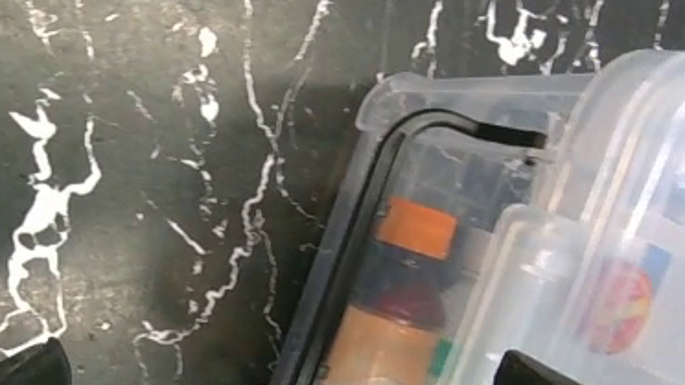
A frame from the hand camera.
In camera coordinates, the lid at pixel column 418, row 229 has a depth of 0.251 metres.
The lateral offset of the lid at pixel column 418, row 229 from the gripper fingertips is 0.047 metres to the right.
